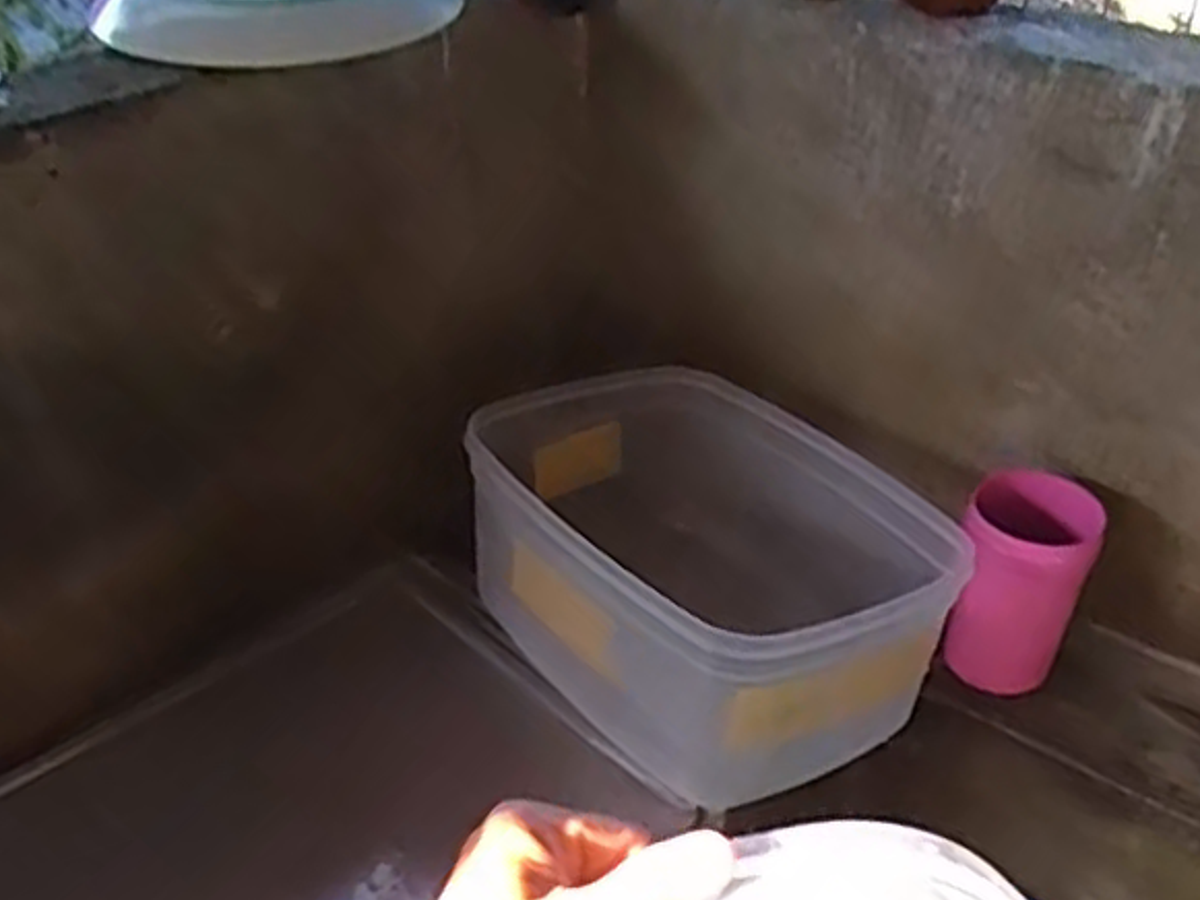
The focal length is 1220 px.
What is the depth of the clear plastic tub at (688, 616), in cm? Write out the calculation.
Edge pixels: (474, 568), (971, 568)
Real span ≈ 34.7 cm
Span in the image = 971 - 474 = 497 px
Depth = focal length × real span / span in the image = 1220 × 34.7 / 497 = 85.2 cm
